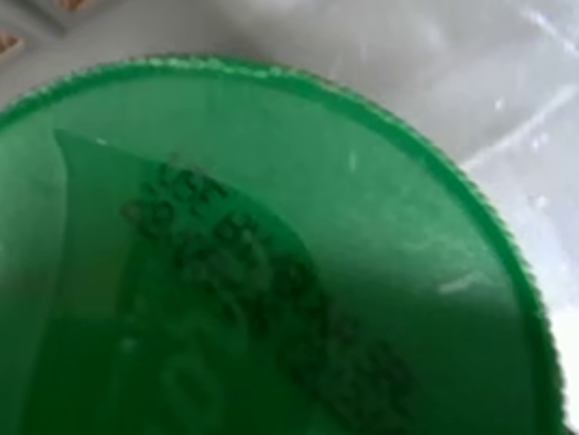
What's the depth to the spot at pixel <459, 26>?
About 14.2 cm.

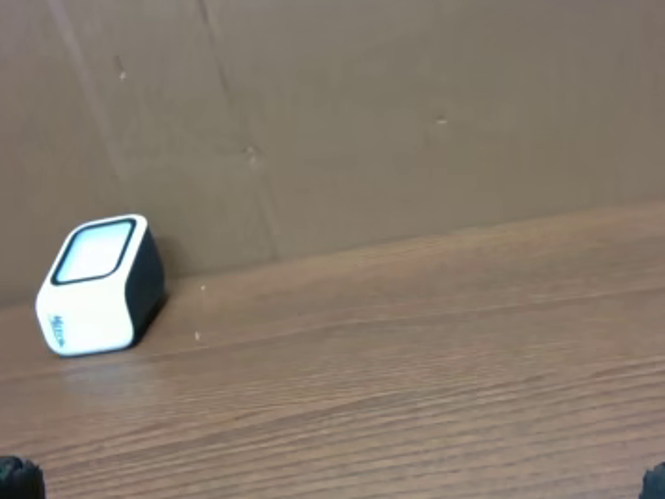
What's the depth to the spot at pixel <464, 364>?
About 42.0 cm.

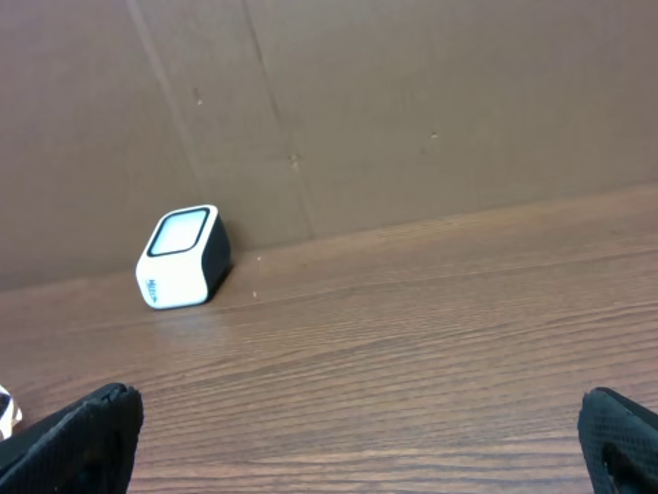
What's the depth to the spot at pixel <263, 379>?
About 40.7 cm.

